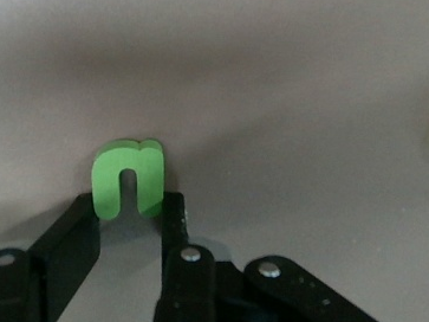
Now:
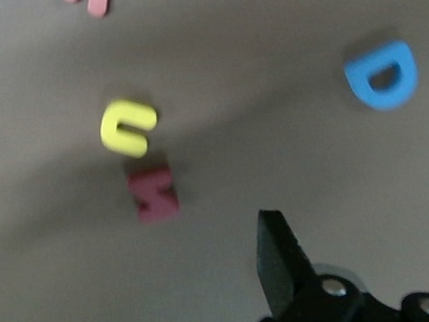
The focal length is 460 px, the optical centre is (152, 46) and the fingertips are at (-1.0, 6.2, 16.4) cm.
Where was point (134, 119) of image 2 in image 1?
out of view
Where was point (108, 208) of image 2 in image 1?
[428, 239]
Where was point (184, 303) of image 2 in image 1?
out of view
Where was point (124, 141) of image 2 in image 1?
out of view
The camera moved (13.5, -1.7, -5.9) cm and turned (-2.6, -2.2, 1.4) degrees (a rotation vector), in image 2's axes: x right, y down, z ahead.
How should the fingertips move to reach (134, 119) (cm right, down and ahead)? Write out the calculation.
Match in image 1: out of view, so can't triangulate
Depth ≈ 21.4 cm
Right of the camera = (x - centre x) * depth / focal length = (134 - 152) * 21.4 / 460 = -0.8 cm
Down from the camera = (y - centre y) * depth / focal length = (119 - 46) * 21.4 / 460 = 3.4 cm
From the fingertips = (right, down, depth) - fingertips = (-0.8, 3.4, 21.4) - (-1.0, 6.2, 16.4) = (0.2, -2.8, 5.0) cm
Would the fingertips close on that exact spot? no
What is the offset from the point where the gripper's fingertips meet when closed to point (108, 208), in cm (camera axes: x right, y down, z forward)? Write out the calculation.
Match in image 1: (428, 239)
Lens distortion: small
With the camera's turn undone = (428, 239) rotated by (2.6, 2.2, -1.4) degrees = (452, 212)
Parallax in x = 452 - 108 = 344 px
Pixels from centre = 452 - 152 = 300 px
Depth = (focal length * move right - pixels from centre * move ahead) / parallax = (460 * 13.5 - 300 * (-5.9)) / 344 = (6210 - (-1770)) / 344 = 7980 / 344 = 23.2 cm
Right of the camera = (x - centre x) * depth / focal length = (108 - 152) * 23.2 / 460 = -2.2 cm
Down from the camera = (y - centre y) * depth / focal length = (208 - 46) * 23.2 / 460 = 8.2 cm
From the fingertips = (right, down, depth) - fingertips = (-2.2, 8.2, 23.2) - (-1.0, 6.2, 16.4) = (-1.2, 2.0, 6.8) cm
Would the fingertips close on that exact spot? no
